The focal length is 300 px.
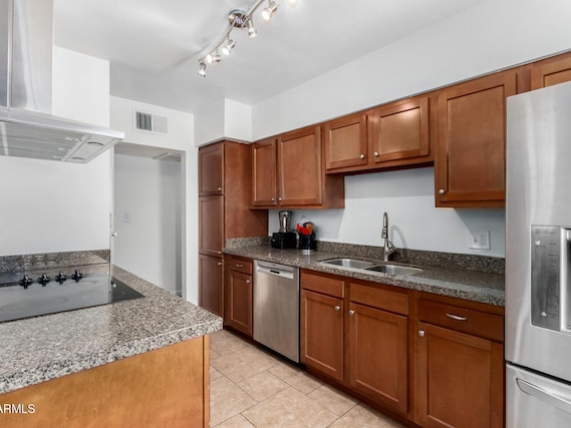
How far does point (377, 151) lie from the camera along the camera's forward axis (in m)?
2.23

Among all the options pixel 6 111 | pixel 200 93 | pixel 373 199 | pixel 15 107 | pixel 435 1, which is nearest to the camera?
pixel 6 111

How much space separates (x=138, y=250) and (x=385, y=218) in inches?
136

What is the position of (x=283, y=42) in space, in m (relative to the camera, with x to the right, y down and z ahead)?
(-0.01, -1.24, 2.19)

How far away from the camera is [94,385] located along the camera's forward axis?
0.87 metres

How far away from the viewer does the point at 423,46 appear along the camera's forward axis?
2.02 metres

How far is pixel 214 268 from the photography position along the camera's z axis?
342 cm

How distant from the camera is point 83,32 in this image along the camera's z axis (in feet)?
6.77

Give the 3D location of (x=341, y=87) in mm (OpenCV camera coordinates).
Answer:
(467, -1051, 2522)

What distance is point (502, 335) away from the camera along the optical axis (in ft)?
4.50

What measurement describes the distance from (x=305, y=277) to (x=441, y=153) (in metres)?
1.27

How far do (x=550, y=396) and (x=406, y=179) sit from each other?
5.12 feet

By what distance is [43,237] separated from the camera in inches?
86.7

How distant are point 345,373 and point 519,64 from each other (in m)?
2.12

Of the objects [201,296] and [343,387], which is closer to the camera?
[343,387]

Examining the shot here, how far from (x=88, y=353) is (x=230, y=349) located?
2224 mm

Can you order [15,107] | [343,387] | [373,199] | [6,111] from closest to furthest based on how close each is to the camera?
[6,111]
[15,107]
[343,387]
[373,199]

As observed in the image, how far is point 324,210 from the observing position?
3.03 meters

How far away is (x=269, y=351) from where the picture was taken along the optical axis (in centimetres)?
277

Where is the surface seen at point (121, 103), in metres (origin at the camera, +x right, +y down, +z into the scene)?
(-1.72, -1.16, 3.18)

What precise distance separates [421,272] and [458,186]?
1.91ft

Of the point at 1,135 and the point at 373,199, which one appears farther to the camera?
the point at 373,199
